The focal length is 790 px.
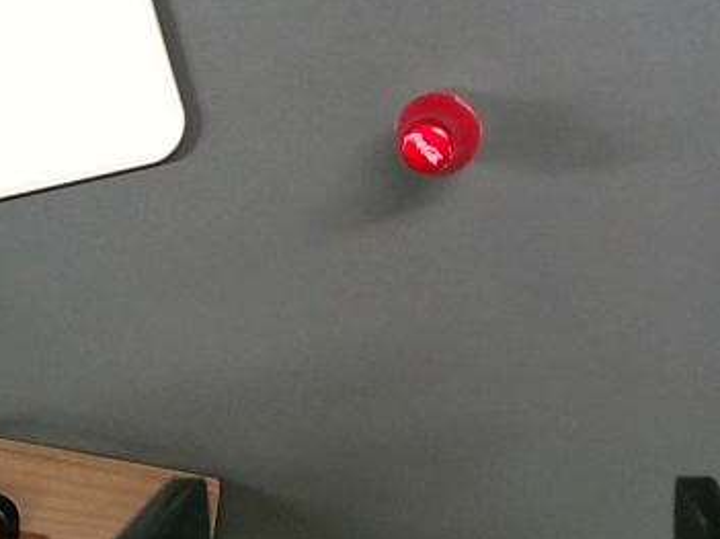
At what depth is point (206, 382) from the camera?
2.179 ft

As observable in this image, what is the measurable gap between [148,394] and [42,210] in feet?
0.55

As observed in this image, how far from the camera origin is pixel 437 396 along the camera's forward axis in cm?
63.9

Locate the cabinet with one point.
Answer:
[124,519]

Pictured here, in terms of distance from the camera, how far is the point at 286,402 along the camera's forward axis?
2.159 ft

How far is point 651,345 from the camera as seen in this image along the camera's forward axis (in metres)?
0.60

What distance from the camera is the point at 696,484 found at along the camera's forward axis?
130 mm

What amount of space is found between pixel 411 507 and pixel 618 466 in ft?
0.57

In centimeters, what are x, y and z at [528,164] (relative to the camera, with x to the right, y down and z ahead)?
(12.7, -7.9, 58.2)

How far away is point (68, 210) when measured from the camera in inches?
25.42

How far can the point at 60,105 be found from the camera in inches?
24.67

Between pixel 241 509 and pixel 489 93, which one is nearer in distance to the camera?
pixel 489 93

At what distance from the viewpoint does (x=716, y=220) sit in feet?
1.87

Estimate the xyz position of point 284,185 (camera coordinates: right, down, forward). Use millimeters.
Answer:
(-56, -65, 614)

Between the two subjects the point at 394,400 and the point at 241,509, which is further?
the point at 241,509

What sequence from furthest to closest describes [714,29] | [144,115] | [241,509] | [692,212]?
[241,509] → [144,115] → [692,212] → [714,29]

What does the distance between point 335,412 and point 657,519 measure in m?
0.28

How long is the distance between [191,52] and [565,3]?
277 millimetres
